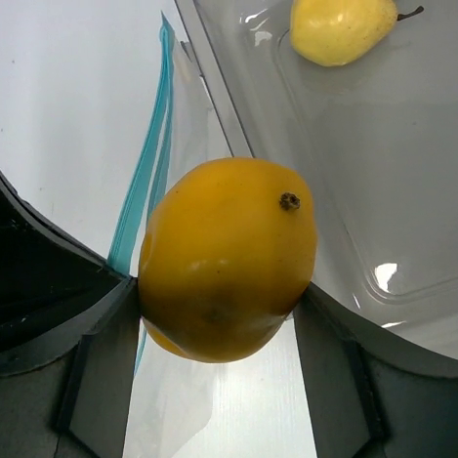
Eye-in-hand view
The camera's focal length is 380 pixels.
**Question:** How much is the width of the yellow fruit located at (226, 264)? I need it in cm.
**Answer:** About 5.7 cm.

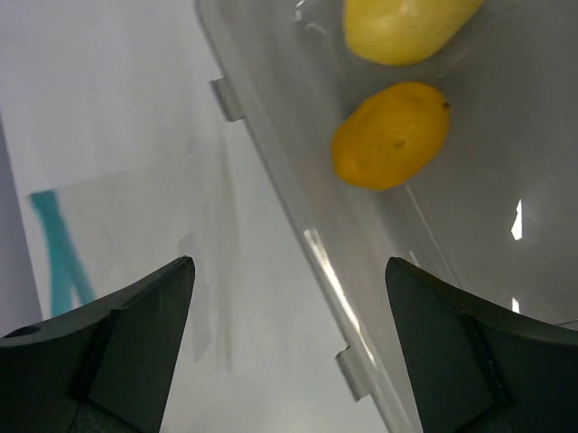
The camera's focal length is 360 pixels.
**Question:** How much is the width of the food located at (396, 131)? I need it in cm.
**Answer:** About 6.2 cm.

